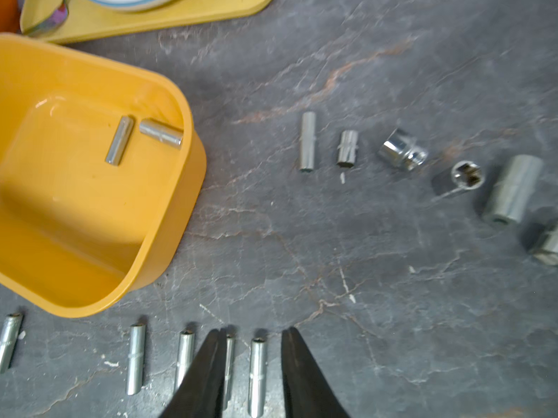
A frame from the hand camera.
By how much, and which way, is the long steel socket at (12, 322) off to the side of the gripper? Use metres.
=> 0.219 metres to the left, approximately.
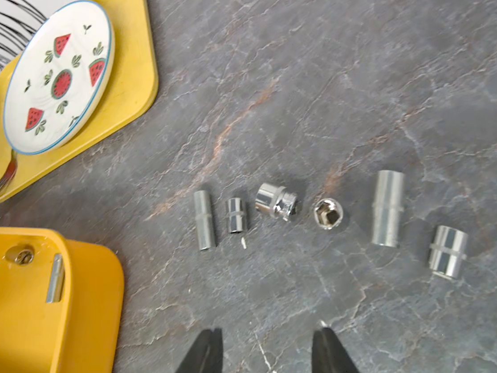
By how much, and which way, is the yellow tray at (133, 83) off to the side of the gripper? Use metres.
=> 0.156 metres to the left, approximately.
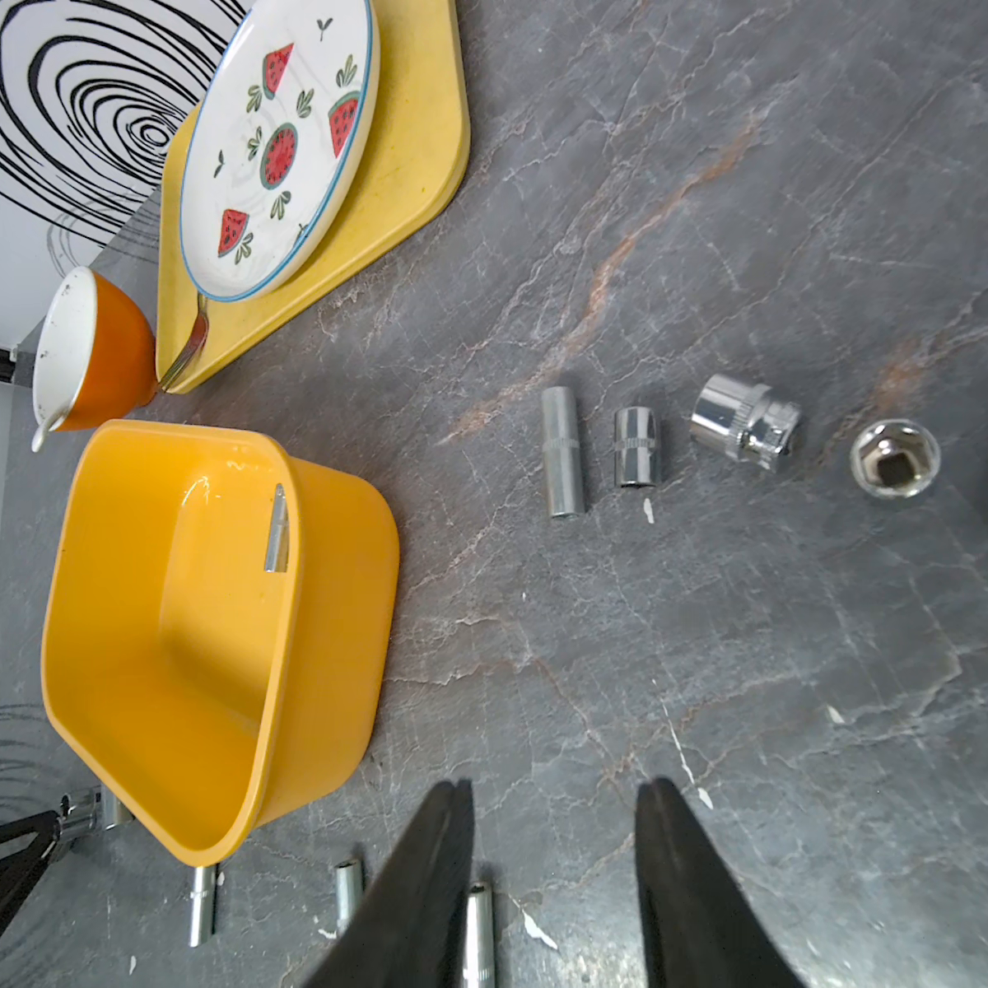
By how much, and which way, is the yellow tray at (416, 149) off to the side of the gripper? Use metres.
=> 0.075 metres to the left, approximately.
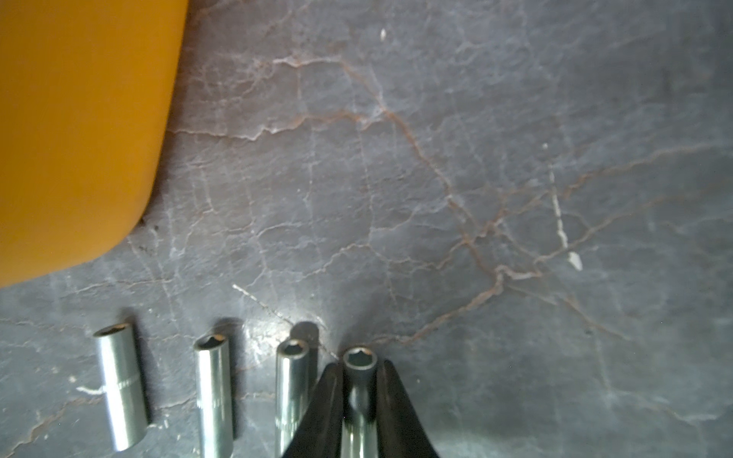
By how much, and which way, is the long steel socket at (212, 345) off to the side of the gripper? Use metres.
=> 0.056 metres to the left, approximately.
